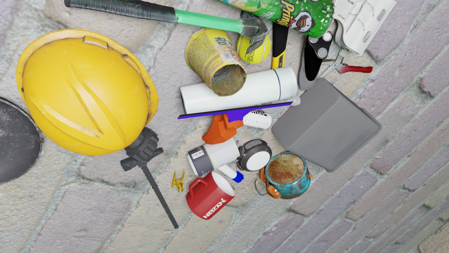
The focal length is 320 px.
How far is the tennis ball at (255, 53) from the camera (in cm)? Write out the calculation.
Edge pixels: (236, 48), (270, 48)
True span ≈ 6.6 cm
Span in the image = 270 − 236 = 34 px
Depth = focal length × true span / span in the image = 320 × 6.6 / 34 = 62.1 cm
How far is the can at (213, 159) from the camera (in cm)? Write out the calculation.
Edge pixels: (190, 165), (236, 145)
True span ≈ 11.9 cm
Span in the image = √((236 − 190)² + (165 − 145)²) = 50 px
Depth = focal length × true span / span in the image = 320 × 11.9 / 50 = 76.2 cm
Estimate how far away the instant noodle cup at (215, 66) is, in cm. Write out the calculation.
Edge pixels: (199, 30), (230, 95)
True span ≈ 13.1 cm
Span in the image = √((230 − 199)² + (95 − 30)²) = 72 px
Depth = focal length × true span / span in the image = 320 × 13.1 / 72 = 58.2 cm
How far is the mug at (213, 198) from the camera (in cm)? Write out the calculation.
Edge pixels: (191, 210), (225, 179)
True span ≈ 12.0 cm
Span in the image = √((225 − 191)² + (210 − 179)²) = 46 px
Depth = focal length × true span / span in the image = 320 × 12.0 / 46 = 83.5 cm
